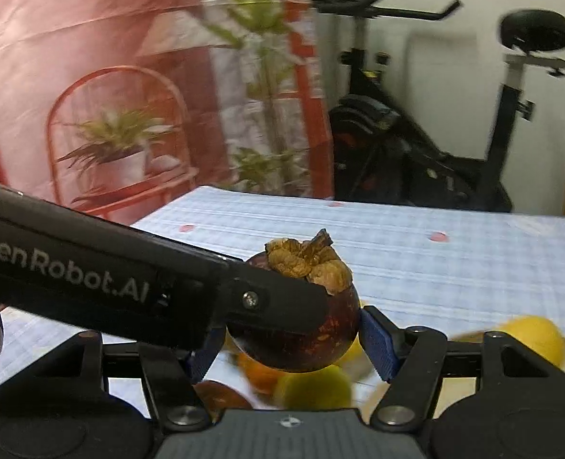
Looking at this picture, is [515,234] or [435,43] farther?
[435,43]

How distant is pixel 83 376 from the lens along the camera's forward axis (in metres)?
0.064

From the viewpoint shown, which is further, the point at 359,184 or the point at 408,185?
the point at 359,184

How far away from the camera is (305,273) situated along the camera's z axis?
118 millimetres

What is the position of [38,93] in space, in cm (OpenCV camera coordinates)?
(-58.3, -32.0, 66.2)

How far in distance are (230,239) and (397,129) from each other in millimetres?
825

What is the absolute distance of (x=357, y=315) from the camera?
12.2 centimetres

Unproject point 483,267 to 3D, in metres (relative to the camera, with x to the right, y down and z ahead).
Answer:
(0.196, 0.038, 0.310)

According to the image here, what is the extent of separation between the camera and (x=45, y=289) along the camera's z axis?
0.054m

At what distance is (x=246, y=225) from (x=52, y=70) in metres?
0.651

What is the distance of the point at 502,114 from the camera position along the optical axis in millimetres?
753

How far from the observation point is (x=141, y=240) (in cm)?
6.1

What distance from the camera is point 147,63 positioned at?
2.626ft

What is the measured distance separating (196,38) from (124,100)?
259 millimetres

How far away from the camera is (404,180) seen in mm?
1136

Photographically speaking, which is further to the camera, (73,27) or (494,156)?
(494,156)

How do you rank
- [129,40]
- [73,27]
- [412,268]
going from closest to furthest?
[412,268]
[73,27]
[129,40]

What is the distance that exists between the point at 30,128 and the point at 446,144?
132.1 cm

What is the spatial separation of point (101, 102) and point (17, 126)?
0.738 feet

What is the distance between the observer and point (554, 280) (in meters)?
0.266

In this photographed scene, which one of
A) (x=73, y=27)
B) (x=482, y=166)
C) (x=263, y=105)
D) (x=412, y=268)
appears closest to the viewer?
(x=412, y=268)

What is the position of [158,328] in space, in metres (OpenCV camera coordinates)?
(-0.025, 0.020, 0.067)

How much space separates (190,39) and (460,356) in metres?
0.979
